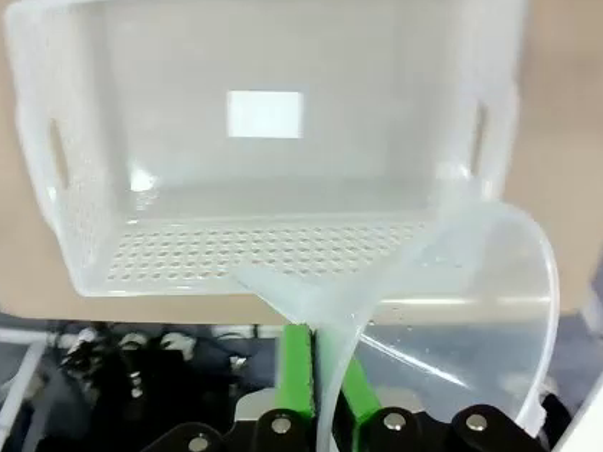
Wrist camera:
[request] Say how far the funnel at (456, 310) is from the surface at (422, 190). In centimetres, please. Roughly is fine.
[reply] 24 centimetres
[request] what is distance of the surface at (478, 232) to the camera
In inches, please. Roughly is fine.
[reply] 6 inches
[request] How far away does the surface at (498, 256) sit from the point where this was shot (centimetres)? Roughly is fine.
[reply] 16 centimetres
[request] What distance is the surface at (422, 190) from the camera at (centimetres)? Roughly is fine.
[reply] 40 centimetres
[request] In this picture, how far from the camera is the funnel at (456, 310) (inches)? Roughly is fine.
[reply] 7 inches
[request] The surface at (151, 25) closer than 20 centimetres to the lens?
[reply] no
